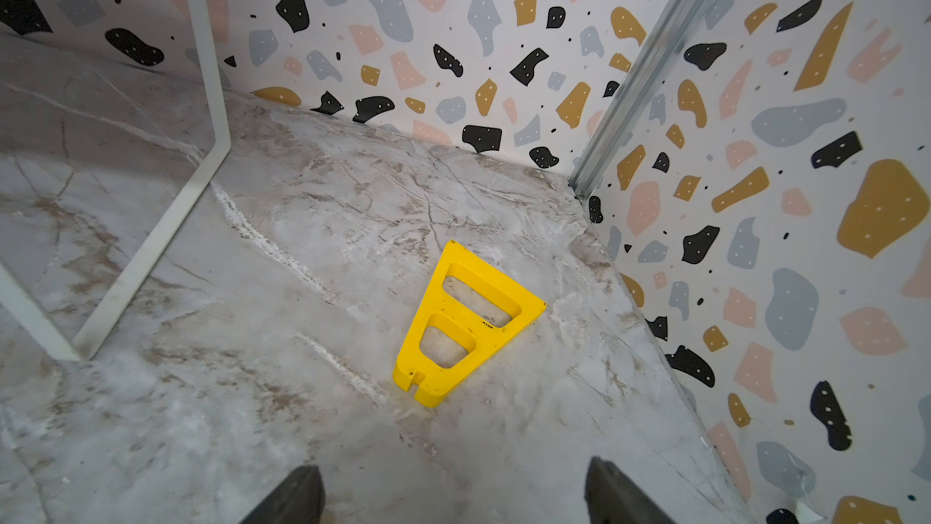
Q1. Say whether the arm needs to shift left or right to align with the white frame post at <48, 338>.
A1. left

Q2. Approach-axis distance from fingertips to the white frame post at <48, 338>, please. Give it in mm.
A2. 63

